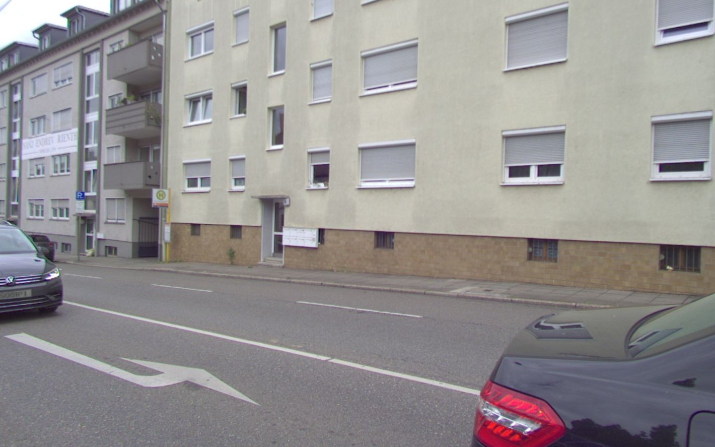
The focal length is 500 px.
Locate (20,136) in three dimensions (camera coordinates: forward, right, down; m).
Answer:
(36.38, -24.25, -6.07)

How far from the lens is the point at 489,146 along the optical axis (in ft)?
43.7

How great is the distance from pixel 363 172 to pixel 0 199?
36170mm

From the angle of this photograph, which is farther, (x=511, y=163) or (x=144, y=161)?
(x=144, y=161)

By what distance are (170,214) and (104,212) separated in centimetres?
702

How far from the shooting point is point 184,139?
896 inches

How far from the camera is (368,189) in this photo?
15.9 metres

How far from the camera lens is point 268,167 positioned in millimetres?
18973

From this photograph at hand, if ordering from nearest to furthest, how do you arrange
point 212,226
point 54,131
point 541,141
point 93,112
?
point 541,141, point 212,226, point 93,112, point 54,131

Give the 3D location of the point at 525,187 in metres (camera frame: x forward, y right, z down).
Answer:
(12.68, 4.26, -0.90)

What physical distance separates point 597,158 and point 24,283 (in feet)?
38.6

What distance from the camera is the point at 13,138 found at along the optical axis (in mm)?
37990

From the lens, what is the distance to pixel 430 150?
1446 cm

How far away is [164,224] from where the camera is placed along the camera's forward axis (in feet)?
77.1

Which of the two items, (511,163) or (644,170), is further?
(511,163)

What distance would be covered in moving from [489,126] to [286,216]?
816cm

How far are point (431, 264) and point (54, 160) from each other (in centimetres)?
2924

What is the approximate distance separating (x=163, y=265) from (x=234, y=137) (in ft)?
21.6

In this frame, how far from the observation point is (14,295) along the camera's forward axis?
8176 millimetres

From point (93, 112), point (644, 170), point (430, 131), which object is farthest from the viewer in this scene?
point (93, 112)

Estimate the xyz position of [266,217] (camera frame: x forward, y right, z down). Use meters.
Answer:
(19.32, -3.50, -0.22)

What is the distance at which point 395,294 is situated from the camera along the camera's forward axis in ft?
39.9

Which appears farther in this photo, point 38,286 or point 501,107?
point 501,107
